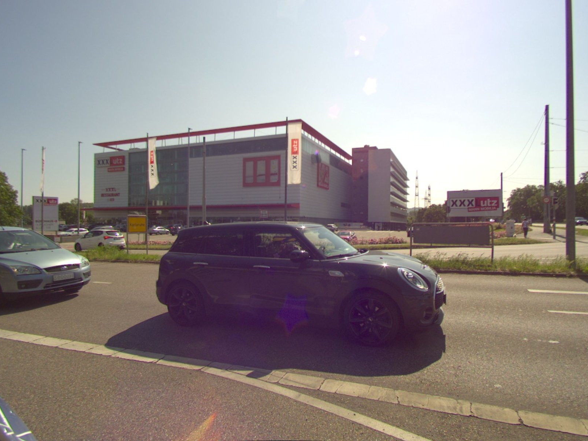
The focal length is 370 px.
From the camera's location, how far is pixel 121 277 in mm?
10386

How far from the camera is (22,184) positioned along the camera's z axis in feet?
183

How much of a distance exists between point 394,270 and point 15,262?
676 centimetres

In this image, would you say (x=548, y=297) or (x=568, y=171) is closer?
(x=548, y=297)

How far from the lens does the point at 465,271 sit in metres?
9.28

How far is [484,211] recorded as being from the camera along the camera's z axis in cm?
6006

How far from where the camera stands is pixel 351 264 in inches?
170

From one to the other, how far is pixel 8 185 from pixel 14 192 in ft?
7.08

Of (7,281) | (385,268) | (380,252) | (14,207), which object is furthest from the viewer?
(14,207)

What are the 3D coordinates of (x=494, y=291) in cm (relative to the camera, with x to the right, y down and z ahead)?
(385, 133, 716)

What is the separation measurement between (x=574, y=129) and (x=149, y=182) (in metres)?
35.6

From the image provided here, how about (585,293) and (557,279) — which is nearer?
(585,293)

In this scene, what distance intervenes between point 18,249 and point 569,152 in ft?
43.7

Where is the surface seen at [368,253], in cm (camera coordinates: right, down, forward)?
(110, 48, 547)

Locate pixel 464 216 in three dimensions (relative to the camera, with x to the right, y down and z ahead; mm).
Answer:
(28015, -645, 61147)

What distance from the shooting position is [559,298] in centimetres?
645

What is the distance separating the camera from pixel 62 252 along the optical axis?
25.1 feet

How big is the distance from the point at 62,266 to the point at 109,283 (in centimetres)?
242

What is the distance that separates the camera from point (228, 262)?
16.3 ft

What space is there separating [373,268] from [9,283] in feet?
21.0

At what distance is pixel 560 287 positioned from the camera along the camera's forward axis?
24.3 ft

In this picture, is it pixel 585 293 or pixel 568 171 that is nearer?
pixel 585 293

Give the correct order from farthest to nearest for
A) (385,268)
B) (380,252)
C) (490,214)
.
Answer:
1. (490,214)
2. (380,252)
3. (385,268)
